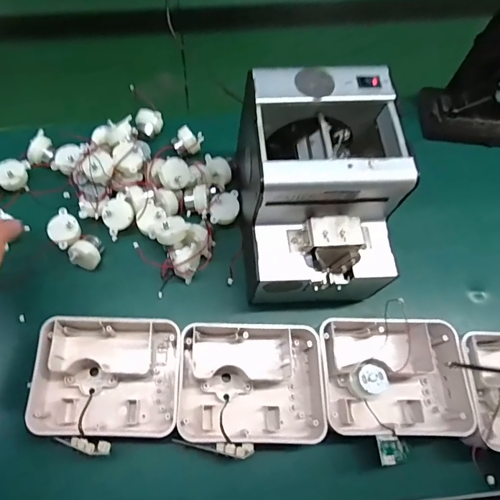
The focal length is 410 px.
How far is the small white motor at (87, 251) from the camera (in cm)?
43.3
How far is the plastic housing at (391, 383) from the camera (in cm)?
38.2
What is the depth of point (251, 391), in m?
0.356
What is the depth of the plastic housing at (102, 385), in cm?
37.7
